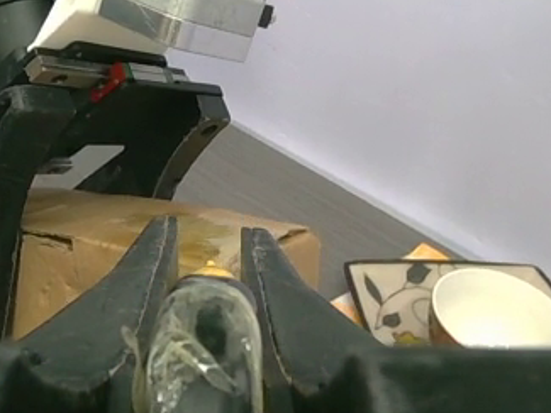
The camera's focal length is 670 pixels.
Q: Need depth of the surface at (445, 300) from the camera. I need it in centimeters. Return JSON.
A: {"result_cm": 56.0}
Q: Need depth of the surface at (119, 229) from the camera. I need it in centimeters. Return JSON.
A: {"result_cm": 22.9}
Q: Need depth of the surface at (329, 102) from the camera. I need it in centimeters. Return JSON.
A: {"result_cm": 83.3}
